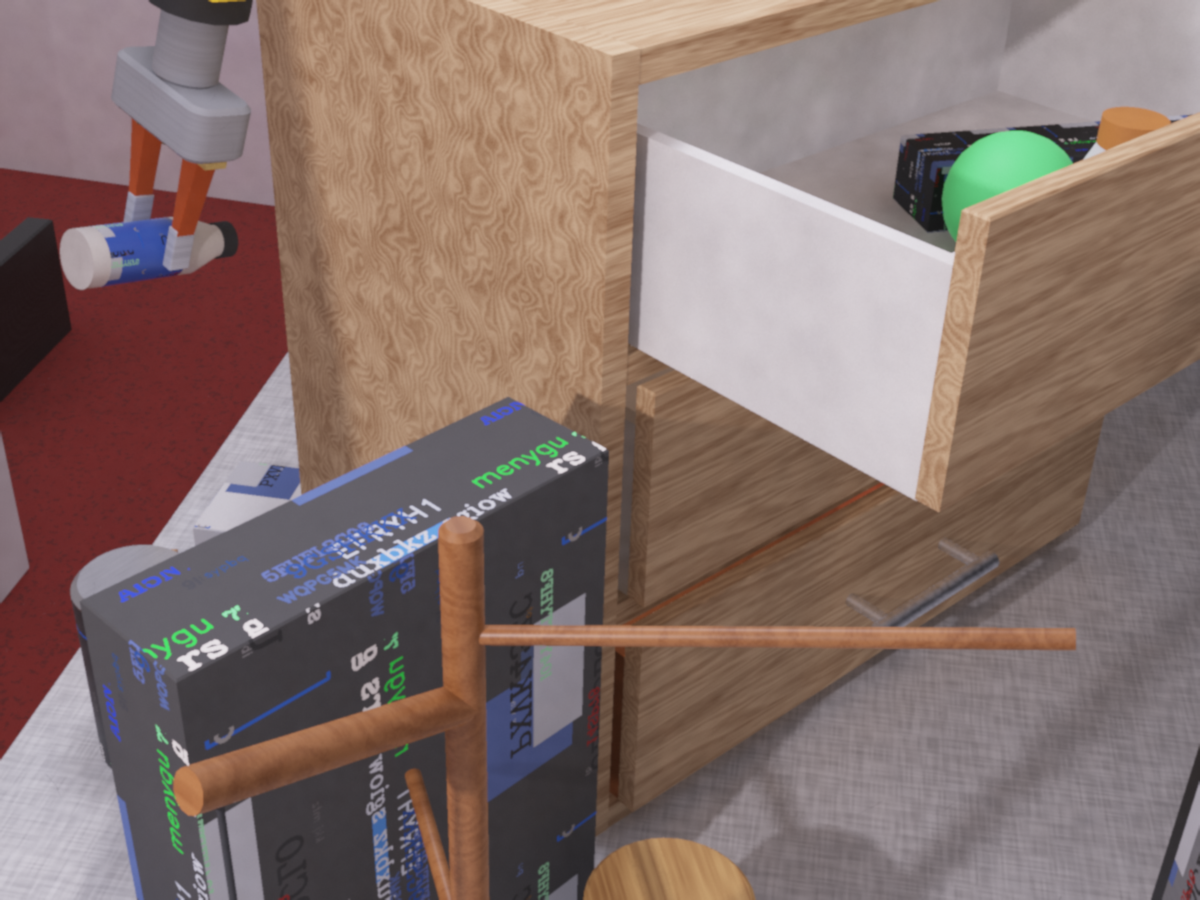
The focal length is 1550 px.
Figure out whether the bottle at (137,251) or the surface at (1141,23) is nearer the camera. The surface at (1141,23).
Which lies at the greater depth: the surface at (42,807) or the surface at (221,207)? The surface at (221,207).
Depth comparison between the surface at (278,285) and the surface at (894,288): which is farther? The surface at (278,285).
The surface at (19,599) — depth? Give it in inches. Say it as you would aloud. Ninety-five inches.
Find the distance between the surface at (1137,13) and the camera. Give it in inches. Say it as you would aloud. Thirty-six inches.
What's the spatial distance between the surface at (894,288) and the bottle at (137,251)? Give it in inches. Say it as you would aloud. Thirty-one inches.
